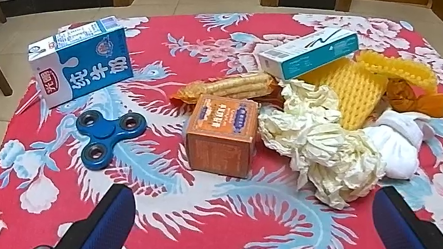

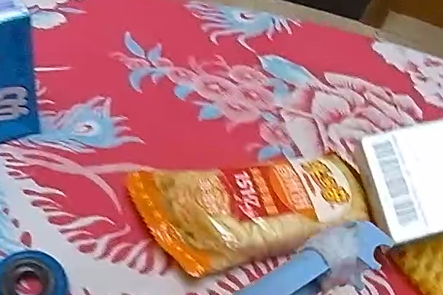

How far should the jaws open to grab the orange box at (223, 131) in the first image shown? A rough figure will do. I'd put it at 5cm.
